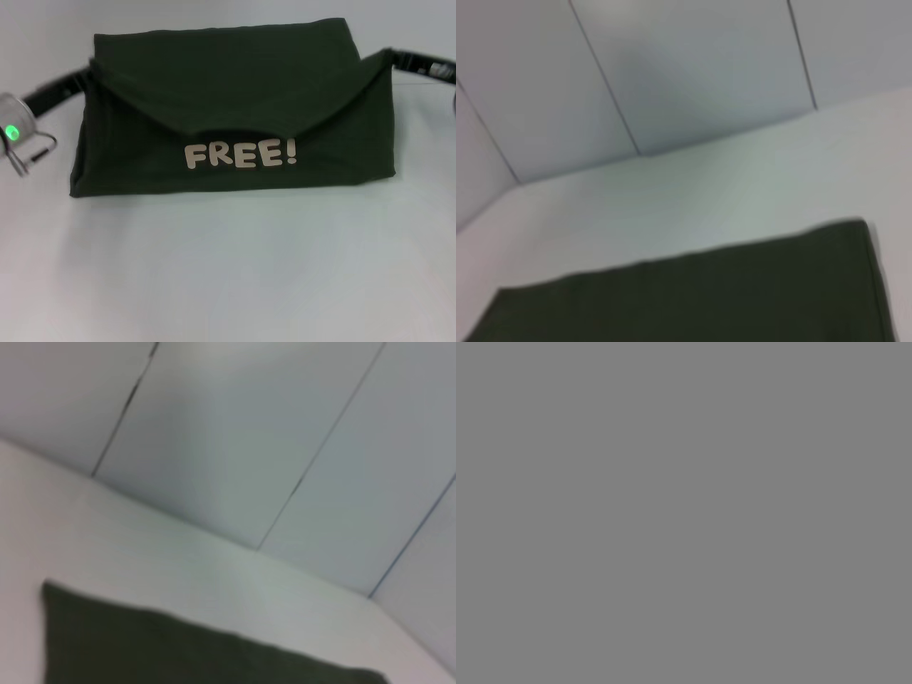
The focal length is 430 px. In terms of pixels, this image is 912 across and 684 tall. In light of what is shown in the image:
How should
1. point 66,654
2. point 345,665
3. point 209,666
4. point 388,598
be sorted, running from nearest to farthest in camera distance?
point 66,654 → point 209,666 → point 345,665 → point 388,598

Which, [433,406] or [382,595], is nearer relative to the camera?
[433,406]

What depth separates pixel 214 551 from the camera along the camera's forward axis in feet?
2.662

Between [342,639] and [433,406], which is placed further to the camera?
[433,406]

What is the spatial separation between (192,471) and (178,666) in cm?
48.8

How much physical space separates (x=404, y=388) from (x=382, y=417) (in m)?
0.072

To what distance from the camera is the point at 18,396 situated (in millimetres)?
718

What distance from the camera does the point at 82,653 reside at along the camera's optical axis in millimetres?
374

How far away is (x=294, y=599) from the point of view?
80.6 centimetres

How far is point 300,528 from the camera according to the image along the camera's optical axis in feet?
3.214

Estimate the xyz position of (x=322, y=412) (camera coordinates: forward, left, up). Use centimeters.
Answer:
(87.9, -20.0, 20.8)

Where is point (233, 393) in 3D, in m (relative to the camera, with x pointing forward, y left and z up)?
(0.815, -0.019, 0.229)

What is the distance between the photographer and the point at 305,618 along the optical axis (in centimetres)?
74.2

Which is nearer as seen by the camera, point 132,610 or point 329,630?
point 132,610

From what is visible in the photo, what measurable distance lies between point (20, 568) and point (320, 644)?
1.476ft

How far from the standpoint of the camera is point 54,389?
2.393 feet

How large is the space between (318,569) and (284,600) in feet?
0.995

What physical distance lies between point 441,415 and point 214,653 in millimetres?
787

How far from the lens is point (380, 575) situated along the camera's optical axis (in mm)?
1125

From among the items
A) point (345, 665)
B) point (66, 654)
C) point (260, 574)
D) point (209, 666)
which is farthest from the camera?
point (260, 574)

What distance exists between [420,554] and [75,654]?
0.940 m

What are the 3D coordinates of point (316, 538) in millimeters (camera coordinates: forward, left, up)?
(1005, -215, -52)

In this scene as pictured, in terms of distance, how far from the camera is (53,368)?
2.345 feet
